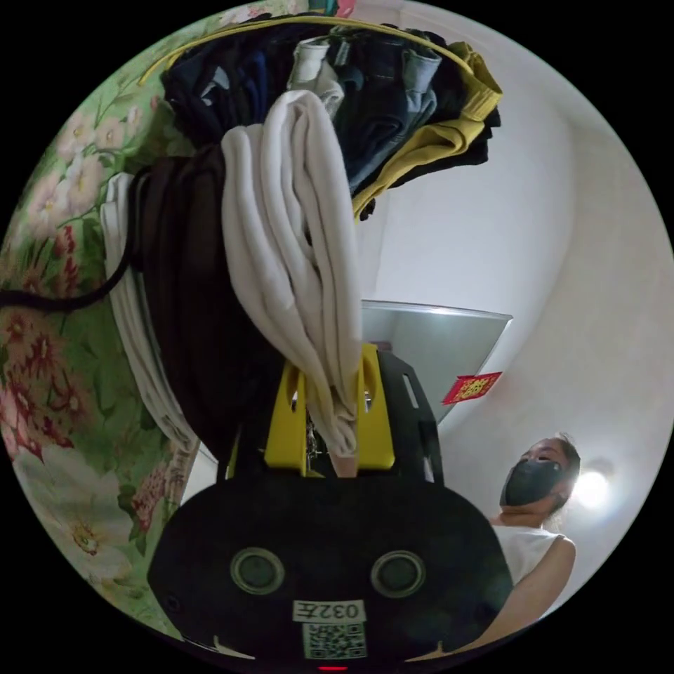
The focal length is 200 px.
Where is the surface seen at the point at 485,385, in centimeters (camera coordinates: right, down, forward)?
(181.0, 49.4, 200.5)

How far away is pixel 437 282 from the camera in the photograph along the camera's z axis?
1.205 metres

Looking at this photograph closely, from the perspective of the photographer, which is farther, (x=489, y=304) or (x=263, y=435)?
(x=489, y=304)

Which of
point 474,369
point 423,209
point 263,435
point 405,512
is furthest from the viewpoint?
point 474,369

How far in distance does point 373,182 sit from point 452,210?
3.294ft

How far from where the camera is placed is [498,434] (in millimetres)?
1804

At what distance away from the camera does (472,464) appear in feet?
6.693

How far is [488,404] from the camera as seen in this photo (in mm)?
2076

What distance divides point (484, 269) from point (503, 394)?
167.2 cm

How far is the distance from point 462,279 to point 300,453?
5.004 feet

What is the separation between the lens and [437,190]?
81.2 cm

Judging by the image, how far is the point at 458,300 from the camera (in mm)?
1304

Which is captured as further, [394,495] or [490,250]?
[490,250]

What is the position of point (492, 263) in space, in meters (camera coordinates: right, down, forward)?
(1.128, -0.594, 1.111)

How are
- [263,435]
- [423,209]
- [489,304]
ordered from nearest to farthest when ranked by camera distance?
[263,435]
[423,209]
[489,304]

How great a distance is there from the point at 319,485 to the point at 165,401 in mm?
202

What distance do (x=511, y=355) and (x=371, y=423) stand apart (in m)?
2.595

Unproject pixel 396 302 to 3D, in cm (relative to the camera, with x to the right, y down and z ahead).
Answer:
(39.5, -28.9, 128.3)

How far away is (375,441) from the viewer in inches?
2.68

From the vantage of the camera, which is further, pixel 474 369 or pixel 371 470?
pixel 474 369

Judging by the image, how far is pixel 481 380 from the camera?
193.1 cm

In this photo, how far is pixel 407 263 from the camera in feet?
3.648

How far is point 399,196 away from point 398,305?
0.689 m
